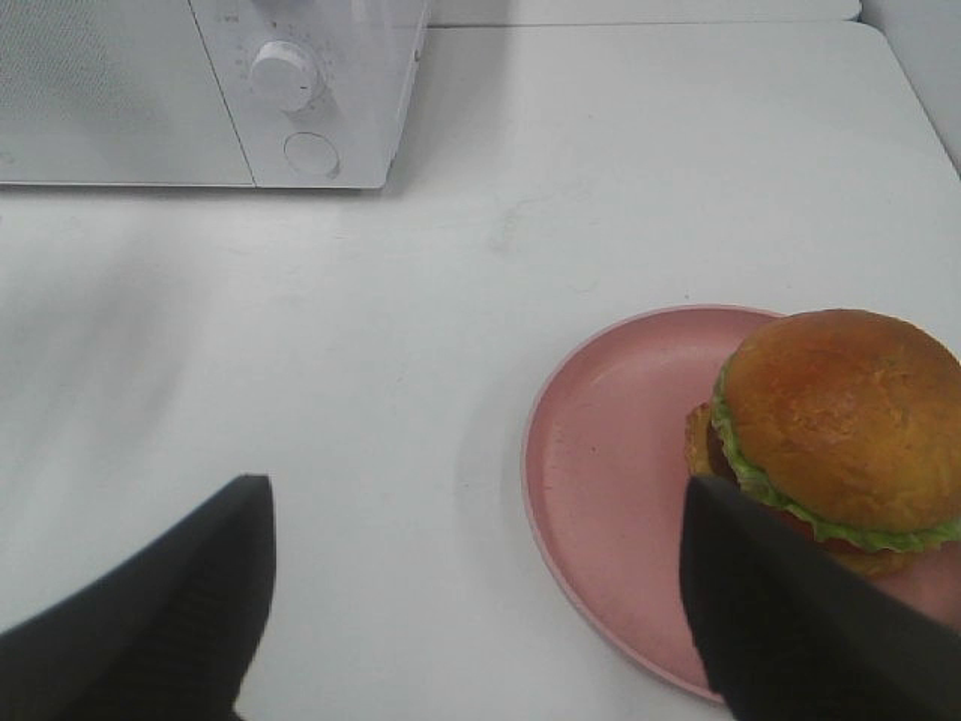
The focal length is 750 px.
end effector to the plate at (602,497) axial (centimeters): 21.9
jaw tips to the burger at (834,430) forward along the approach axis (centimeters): 14.5
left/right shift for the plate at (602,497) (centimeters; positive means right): 6.5
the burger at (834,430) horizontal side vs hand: right
